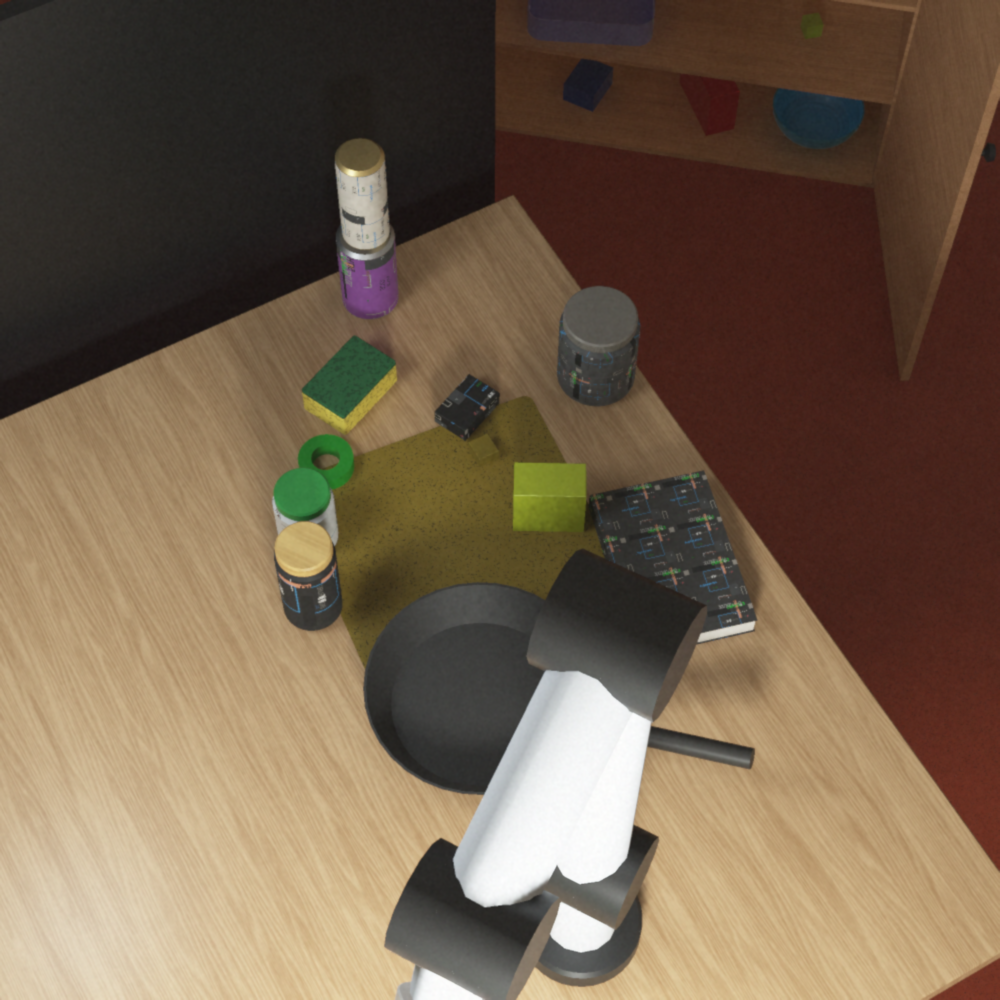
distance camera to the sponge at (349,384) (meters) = 2.26
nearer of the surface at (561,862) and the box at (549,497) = surface at (561,862)
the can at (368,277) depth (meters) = 2.28
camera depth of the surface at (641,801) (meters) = 2.05
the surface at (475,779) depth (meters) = 2.06
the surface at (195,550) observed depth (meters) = 2.20
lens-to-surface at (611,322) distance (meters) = 2.21
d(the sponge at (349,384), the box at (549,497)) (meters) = 0.28
